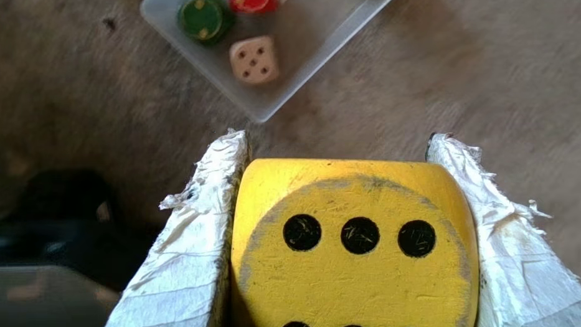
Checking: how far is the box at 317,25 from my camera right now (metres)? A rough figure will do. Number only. 0.50
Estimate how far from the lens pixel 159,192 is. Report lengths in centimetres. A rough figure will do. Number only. 59
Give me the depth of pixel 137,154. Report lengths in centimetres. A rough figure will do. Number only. 58
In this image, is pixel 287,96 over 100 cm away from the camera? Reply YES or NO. NO.
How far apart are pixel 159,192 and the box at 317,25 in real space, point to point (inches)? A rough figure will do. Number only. 13
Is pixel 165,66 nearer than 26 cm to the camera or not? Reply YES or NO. NO.
